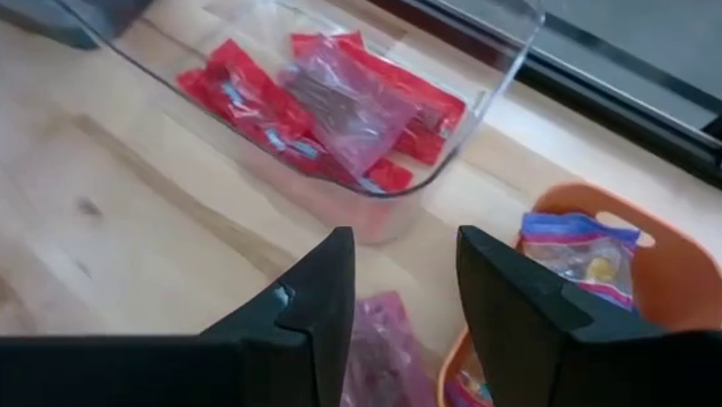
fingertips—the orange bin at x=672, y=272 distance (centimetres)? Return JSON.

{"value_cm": 20.4}

